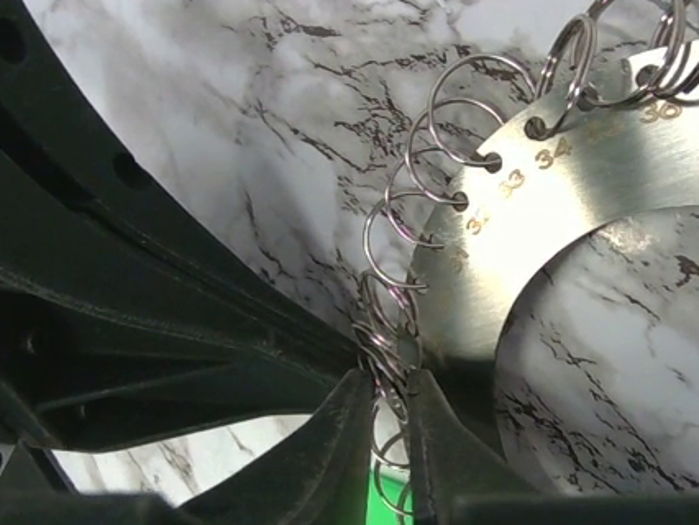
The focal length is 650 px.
The distance from the camera to pixel (366, 184) is 6.5 in.
The camera sees pixel (127, 89) at a depth of 9.3 in.
Of pixel (156, 128) and pixel (484, 87), the one farther from the camera is pixel (156, 128).
Pixel (611, 266) has a depth from the camera of 4.9 in.
The distance between the lens and pixel (575, 109) is 4.7 in.
In this image, the depth of pixel (199, 422) is roughly 6.7 in.
The real-world distance between pixel (611, 266) and pixel (366, 184) is approximately 2.6 in.
As the crow flies, pixel (484, 87) to pixel (127, 89) is 5.8 in.
